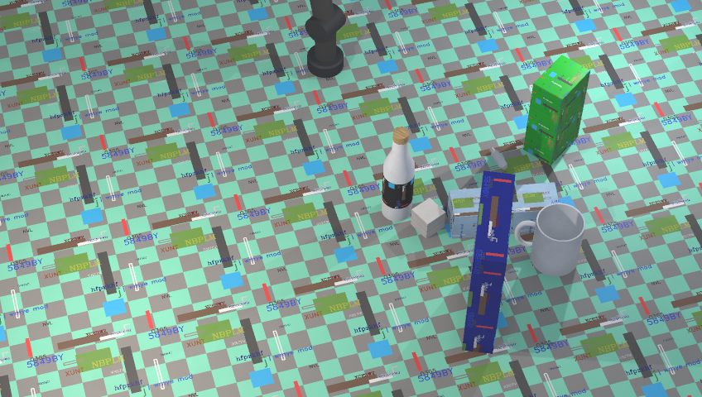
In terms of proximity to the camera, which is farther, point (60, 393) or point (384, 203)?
point (384, 203)

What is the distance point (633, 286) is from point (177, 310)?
0.865 meters

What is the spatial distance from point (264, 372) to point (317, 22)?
760mm

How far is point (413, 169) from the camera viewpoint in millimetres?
3023

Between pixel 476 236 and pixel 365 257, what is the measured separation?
0.378 meters

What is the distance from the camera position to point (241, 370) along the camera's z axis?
9.524ft

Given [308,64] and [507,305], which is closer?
[507,305]

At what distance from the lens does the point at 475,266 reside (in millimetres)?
2730

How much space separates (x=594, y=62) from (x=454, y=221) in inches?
22.67

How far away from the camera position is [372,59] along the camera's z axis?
3390 millimetres

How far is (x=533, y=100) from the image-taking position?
3117mm

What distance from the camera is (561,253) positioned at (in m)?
2.987

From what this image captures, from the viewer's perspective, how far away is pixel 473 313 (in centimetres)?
283.8

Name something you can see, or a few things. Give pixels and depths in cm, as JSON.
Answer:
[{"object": "box", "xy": [555, 109], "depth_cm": 309.1}, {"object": "bottle", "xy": [398, 179], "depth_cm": 301.8}]

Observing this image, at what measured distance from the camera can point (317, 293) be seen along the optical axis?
3.012m

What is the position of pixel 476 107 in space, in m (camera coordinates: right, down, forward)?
(0.261, -0.188, 3.310)

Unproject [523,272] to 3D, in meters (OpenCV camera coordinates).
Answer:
(0.330, 0.142, 3.049)
